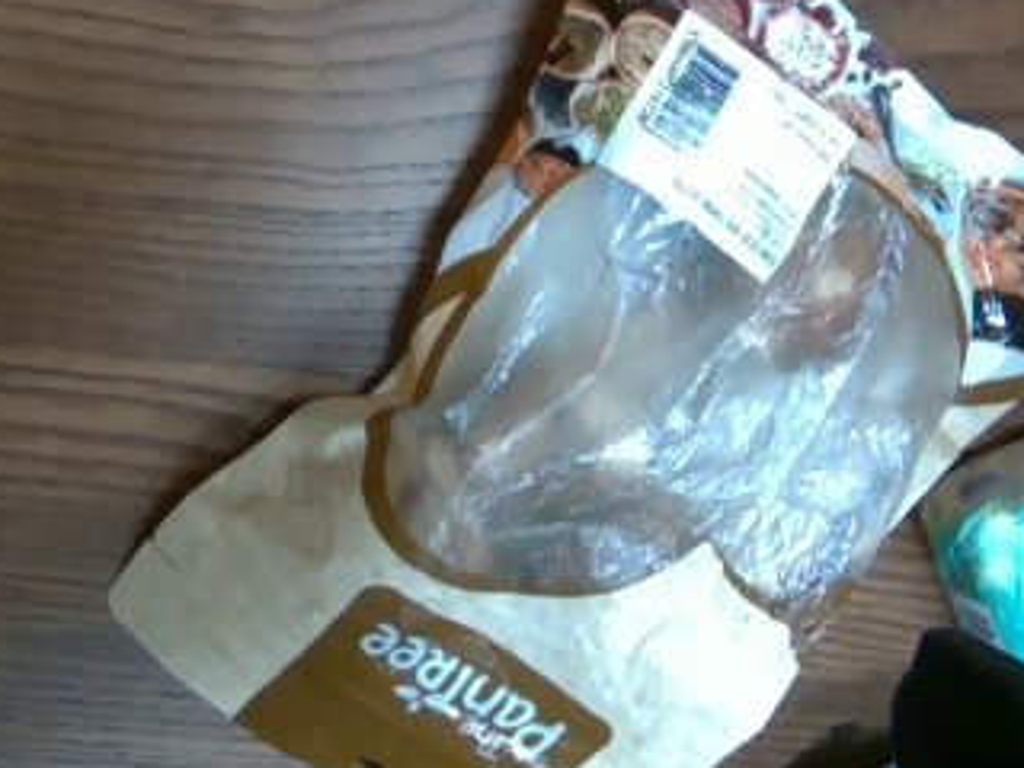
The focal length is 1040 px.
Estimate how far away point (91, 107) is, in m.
0.25
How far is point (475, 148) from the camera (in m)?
0.26
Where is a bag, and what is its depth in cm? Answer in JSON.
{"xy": [494, 587], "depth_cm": 22.1}
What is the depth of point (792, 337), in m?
0.22
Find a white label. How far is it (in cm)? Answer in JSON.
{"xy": [728, 145], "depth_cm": 21.6}
